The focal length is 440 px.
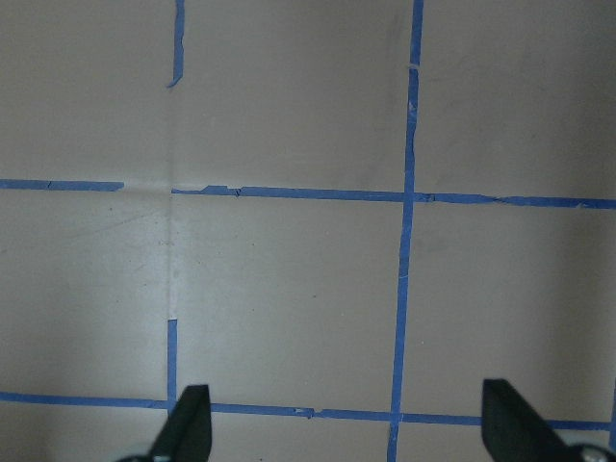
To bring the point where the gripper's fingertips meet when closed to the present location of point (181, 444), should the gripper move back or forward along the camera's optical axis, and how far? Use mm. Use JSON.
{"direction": "back", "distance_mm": 45}

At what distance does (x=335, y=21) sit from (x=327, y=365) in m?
0.361

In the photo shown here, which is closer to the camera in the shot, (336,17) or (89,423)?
(336,17)

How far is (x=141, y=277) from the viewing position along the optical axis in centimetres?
48.2

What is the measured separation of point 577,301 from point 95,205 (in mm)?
524

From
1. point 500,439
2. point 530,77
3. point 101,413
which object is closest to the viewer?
point 500,439

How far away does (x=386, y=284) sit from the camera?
0.474 meters

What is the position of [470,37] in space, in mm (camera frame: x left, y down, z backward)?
(-159, -194, -451)

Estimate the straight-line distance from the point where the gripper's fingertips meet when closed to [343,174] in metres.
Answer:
0.328

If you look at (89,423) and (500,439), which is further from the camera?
(89,423)

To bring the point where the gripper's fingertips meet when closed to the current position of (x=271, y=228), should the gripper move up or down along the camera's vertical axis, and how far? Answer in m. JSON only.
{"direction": "up", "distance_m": 0.059}

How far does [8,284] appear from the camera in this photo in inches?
19.18

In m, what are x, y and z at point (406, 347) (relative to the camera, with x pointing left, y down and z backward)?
(-0.100, 0.129, -0.479)

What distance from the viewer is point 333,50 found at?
1.496 feet

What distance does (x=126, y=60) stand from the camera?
1.520ft

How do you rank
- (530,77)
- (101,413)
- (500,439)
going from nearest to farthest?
(500,439) < (530,77) < (101,413)

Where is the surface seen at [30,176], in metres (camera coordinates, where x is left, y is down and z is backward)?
(0.305, -0.055, -0.477)

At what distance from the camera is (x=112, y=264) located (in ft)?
1.580

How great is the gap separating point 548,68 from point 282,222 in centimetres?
31.4

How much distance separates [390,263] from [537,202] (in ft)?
0.541

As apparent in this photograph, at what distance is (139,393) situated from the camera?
49.3 cm

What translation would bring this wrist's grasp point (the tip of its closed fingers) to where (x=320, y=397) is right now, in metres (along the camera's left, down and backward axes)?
(0.004, 0.125, -0.327)

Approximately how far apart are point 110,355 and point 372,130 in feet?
1.233

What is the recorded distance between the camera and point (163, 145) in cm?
47.0

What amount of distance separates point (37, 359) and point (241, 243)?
265 mm

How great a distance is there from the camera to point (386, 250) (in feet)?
1.547
